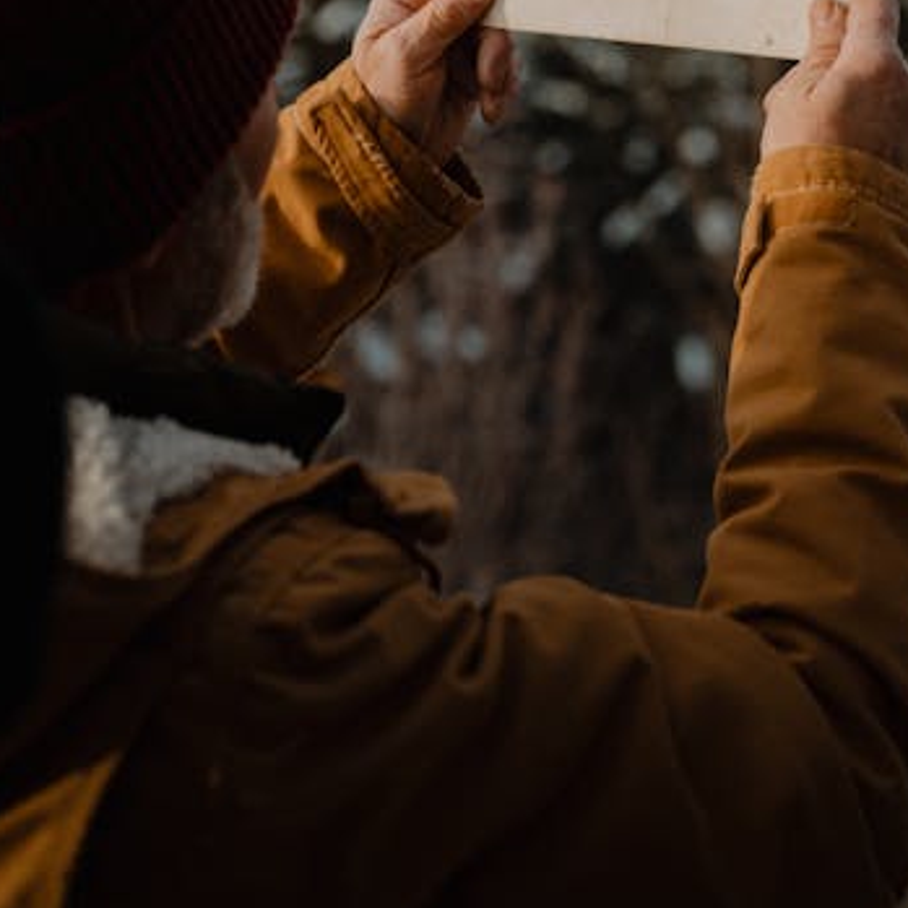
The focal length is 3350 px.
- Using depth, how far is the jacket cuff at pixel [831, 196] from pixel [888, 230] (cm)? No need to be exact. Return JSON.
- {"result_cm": 4}
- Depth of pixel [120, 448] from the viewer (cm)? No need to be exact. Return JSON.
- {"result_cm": 162}
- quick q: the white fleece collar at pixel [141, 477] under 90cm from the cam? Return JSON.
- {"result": false}
